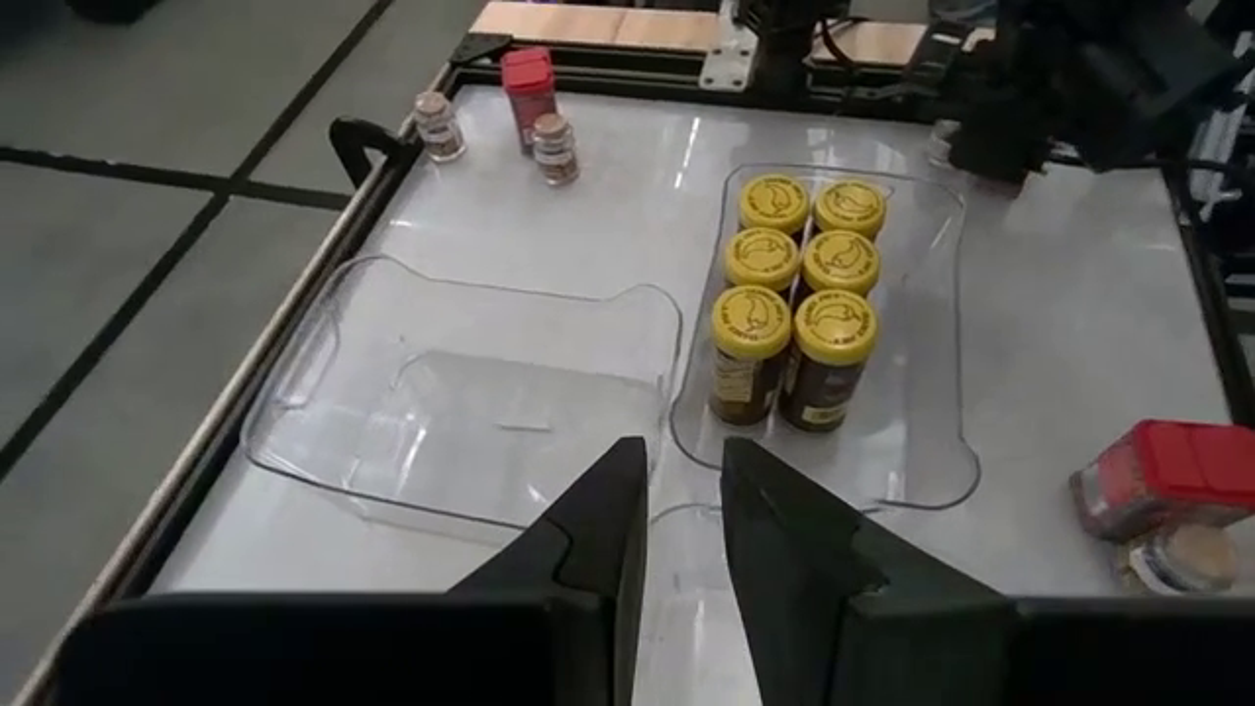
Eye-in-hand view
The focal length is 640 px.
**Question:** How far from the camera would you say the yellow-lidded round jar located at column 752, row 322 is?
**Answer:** About 39.1 cm

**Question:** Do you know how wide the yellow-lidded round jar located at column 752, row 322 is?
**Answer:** About 4.3 cm

